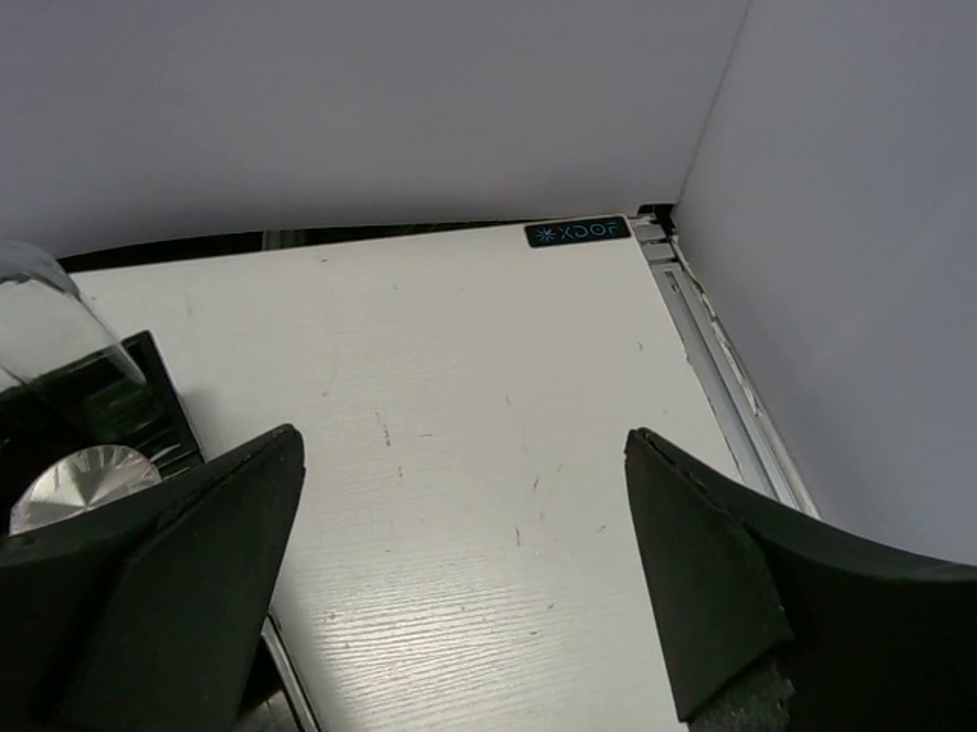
How far must the jaws travel forward to reach the level of the silver lid?
[A] 3.1 centimetres
[B] 13.3 centimetres
[C] 6.5 centimetres
Answer:
C
For the next grasp on the silver lid, shift left or shift right?
[A] right
[B] left
Answer:
B
